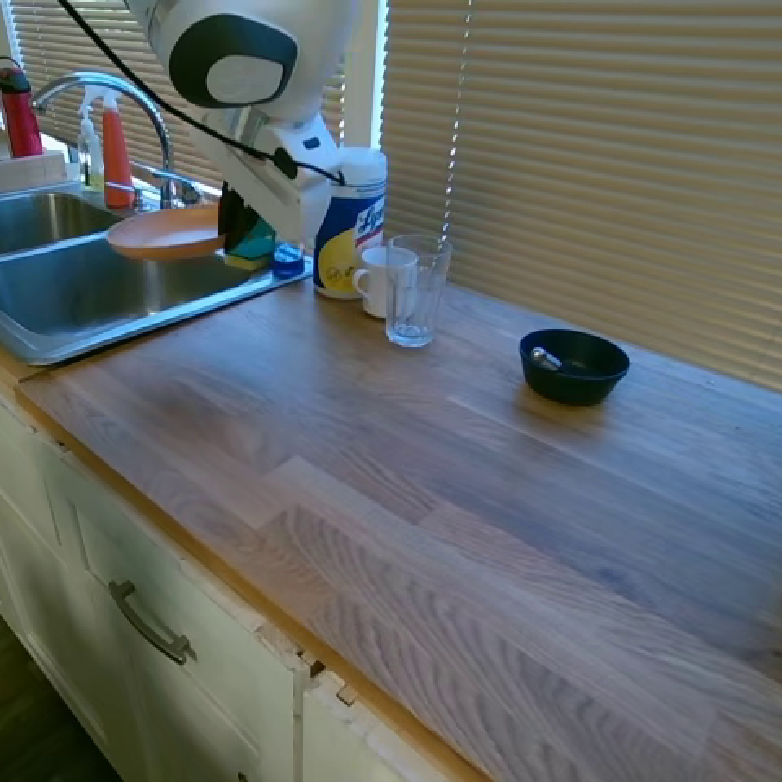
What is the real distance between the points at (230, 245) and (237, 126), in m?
0.17
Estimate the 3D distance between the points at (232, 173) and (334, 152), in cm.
12.5
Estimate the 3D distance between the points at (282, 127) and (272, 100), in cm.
5.4
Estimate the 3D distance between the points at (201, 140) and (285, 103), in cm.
15.7
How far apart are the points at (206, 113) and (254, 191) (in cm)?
9.9
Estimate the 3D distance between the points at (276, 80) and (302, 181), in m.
0.10
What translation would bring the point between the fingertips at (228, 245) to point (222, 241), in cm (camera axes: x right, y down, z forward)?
-0.7, -0.1, -1.3
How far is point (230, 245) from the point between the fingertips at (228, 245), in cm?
2.2
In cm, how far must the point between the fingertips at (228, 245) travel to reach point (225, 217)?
4.6
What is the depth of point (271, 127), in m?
0.62
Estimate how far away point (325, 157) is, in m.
0.64
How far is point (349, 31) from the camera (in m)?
0.56
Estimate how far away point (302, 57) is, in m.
0.56
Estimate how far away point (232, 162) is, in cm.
70.3
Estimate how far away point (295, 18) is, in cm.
52.9
